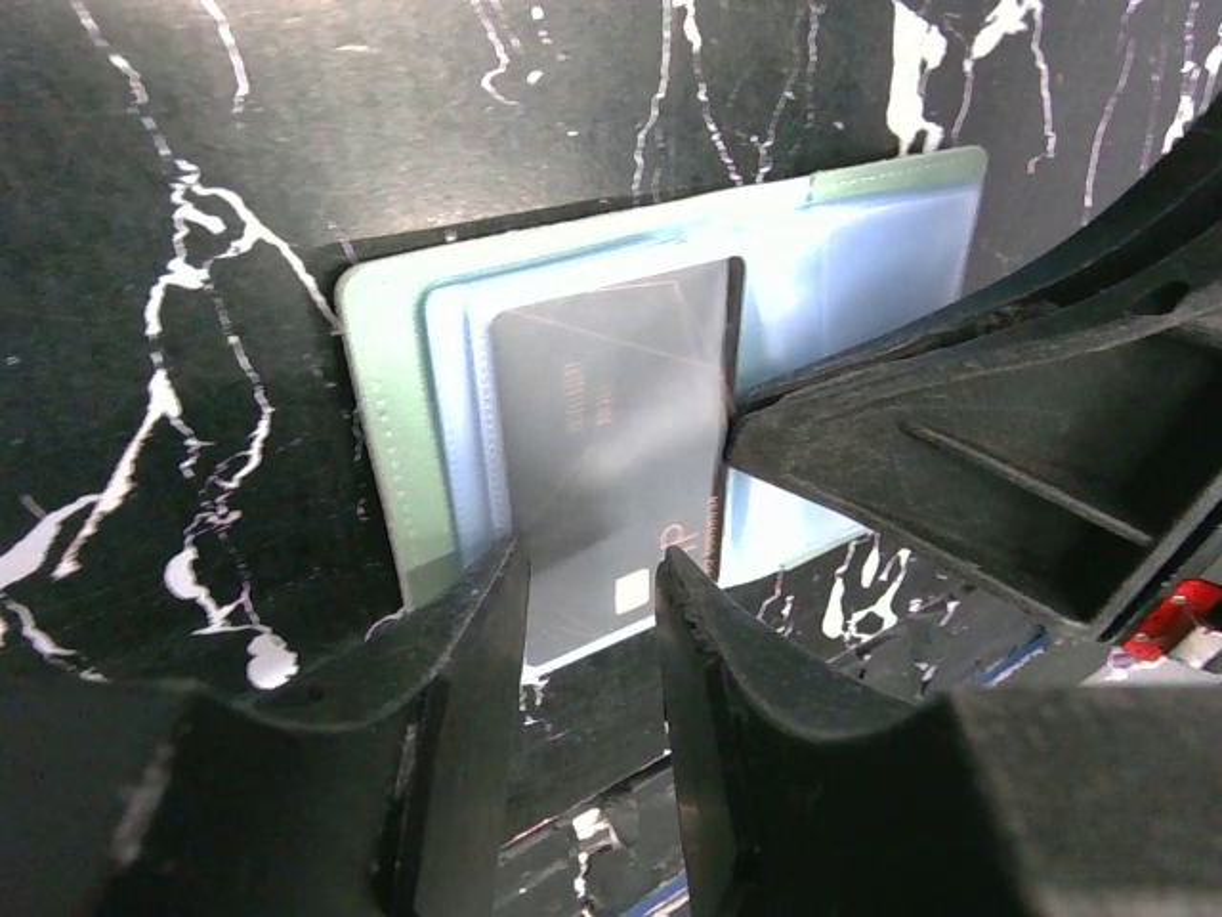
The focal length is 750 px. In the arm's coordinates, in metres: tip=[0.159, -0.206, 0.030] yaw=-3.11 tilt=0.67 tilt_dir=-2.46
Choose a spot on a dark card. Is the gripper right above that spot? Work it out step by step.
Dark card: at (611, 423)
Where the gripper would land: (568, 540)
Error right in the image: about 0.009 m
Error up in the image: about 0.025 m
Image right, in the arm's axes = (cos(yaw), sin(yaw)) = (cos(-3.11), sin(-3.11)) = (-1.000, -0.032)
Image up, in the arm's axes = (-sin(yaw), cos(yaw)) = (0.032, -1.000)
Move = error right * image right + error up * image up = 0.009 * (-1.000, -0.032) + 0.025 * (0.032, -1.000) = (-0.008, -0.025) m
Goal = tip + move = (0.159, -0.206) + (-0.008, -0.025) = (0.151, -0.231) m
Length of the move = sqrt((-0.008)^2 + (-0.025)^2) = 0.026 m
Lined up (within 0.02 m)? 0.026 >= 0.02, so no
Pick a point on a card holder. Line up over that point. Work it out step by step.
Card holder: at (860, 251)
Where the gripper would land: (568, 540)
Error right in the image: about 0.076 m
Error up in the image: about 0.051 m
Image right, in the arm's axes = (cos(yaw), sin(yaw)) = (cos(-3.11), sin(-3.11)) = (-1.000, -0.032)
Image up, in the arm's axes = (-sin(yaw), cos(yaw)) = (0.032, -1.000)
Move = error right * image right + error up * image up = 0.076 * (-1.000, -0.032) + 0.051 * (0.032, -1.000) = (-0.074, -0.053) m
Goal = tip + move = (0.159, -0.206) + (-0.074, -0.053) = (0.085, -0.259) m
Length of the move = sqrt((-0.074)^2 + (-0.053)^2) = 0.091 m
Lined up before the move (within 0.02 m)? 0.091 >= 0.02, so no
